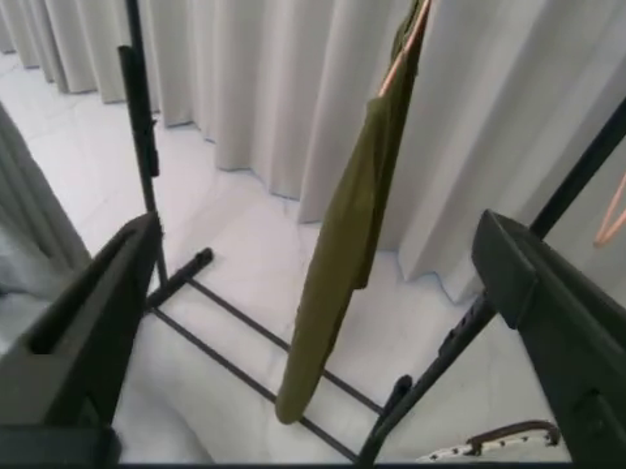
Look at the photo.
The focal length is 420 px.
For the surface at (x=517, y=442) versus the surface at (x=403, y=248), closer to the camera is the surface at (x=517, y=442).
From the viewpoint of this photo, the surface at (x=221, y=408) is 104 centimeters away.
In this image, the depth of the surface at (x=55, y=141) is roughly 166 centimeters.
